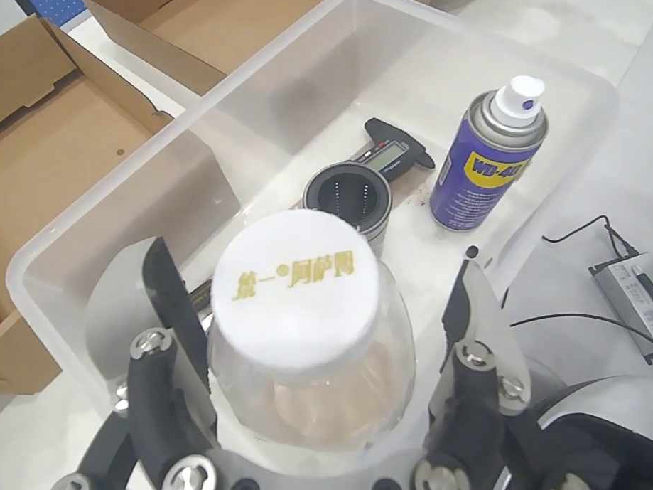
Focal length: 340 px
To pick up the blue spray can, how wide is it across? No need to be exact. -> About 4 centimetres
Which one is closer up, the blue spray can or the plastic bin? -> The blue spray can
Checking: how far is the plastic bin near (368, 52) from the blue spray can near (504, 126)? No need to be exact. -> About 15 centimetres
